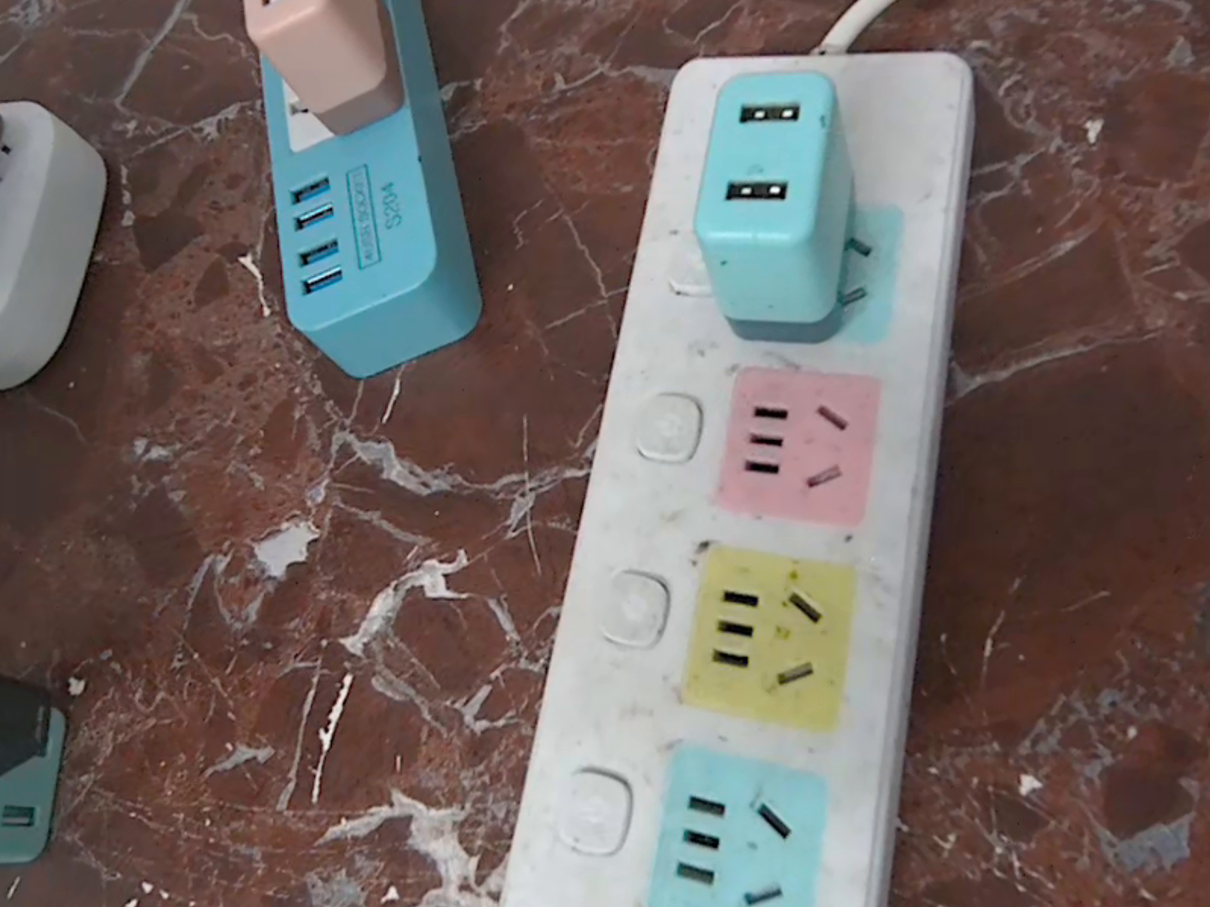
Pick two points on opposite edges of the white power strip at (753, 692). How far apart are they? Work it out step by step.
Actual span ≈ 7.9 cm
Opposite edges: (550, 668), (905, 711)
Apparent span = sqrt((905 - 550)^2 + (711 - 668)^2) = 358 px
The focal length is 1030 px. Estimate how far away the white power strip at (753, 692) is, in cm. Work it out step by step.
Distance = focal length * actual span / apparent span = 1030 * 7.9 / 358 = 22.7 cm
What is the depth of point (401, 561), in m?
0.297
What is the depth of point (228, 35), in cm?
40.0
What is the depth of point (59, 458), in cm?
35.3
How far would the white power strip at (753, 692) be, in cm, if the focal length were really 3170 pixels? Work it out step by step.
Distance = focal length * actual span / apparent span = 3170 * 7.9 / 358 = 70.0 cm
